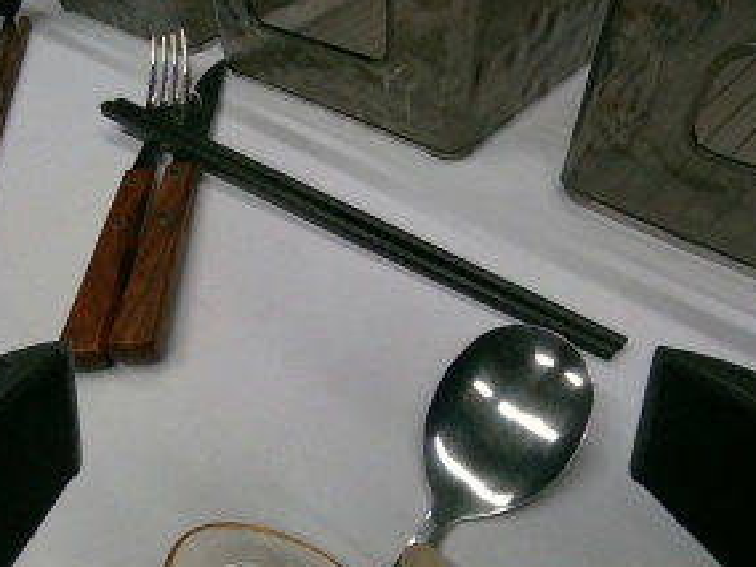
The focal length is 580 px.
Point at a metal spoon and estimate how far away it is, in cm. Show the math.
Position in the image: (512, 400)
Opposite edges: (494, 513), (521, 326)
Span in the image = √((521 − 494)² + (513 − 326)²) = 189 px
True span ≈ 4.6 cm
Distance = focal length × true span / span in the image = 580 × 4.6 / 189 = 14.1 cm
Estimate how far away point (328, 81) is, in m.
0.25
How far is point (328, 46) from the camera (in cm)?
24.0
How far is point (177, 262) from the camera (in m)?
0.20
